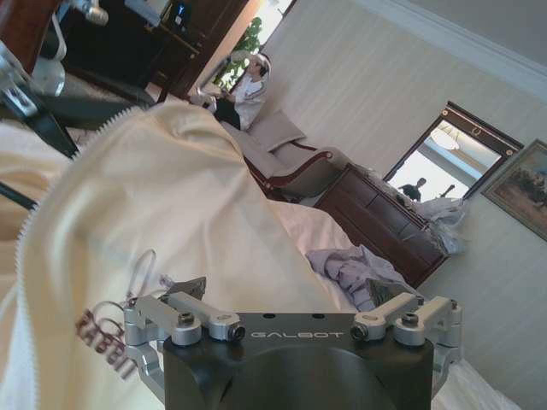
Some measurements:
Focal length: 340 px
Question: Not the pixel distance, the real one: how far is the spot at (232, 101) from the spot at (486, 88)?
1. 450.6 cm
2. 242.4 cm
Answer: 2

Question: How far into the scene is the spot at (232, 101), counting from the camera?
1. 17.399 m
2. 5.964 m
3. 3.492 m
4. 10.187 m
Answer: 3

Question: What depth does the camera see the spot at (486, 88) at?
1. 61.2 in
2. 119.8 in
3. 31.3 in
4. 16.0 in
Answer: 2

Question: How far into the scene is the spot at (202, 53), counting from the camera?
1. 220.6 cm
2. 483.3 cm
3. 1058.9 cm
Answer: 2

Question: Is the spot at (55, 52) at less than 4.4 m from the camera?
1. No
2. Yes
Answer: 2

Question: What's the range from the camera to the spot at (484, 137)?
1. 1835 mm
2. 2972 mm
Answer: 2

